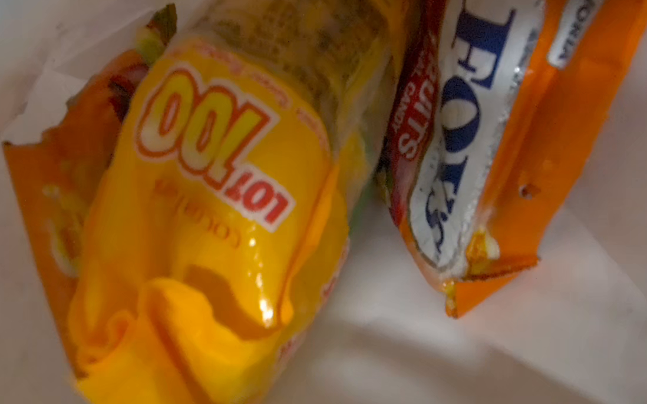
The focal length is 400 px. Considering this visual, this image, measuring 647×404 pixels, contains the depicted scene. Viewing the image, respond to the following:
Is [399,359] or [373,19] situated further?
[399,359]

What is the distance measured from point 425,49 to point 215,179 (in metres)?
0.101

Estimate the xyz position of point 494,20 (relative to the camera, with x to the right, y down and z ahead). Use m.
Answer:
(0.044, -0.044, 0.109)

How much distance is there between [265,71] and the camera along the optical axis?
88mm

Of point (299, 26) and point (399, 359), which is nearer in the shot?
point (299, 26)

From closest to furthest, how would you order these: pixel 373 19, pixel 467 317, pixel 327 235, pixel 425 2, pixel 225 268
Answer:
1. pixel 225 268
2. pixel 327 235
3. pixel 373 19
4. pixel 425 2
5. pixel 467 317

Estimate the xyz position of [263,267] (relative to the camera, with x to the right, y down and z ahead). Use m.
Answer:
(-0.013, 0.012, 0.079)

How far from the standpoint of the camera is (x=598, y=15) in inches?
3.87

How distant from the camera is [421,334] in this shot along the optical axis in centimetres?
16.4

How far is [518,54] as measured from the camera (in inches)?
4.20

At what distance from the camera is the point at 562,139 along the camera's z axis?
11.4 centimetres

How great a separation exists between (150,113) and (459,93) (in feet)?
0.287

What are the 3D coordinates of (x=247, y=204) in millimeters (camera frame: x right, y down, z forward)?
(-16, 1, 80)

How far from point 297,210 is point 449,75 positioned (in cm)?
6.8

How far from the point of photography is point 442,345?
0.520 feet

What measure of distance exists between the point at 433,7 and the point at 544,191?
6.7 centimetres

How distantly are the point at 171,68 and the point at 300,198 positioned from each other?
40mm

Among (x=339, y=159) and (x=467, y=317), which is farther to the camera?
(x=467, y=317)

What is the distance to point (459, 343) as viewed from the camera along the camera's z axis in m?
0.157

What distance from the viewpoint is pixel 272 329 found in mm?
80

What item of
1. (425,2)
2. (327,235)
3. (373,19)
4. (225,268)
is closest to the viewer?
(225,268)

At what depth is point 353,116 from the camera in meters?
0.109
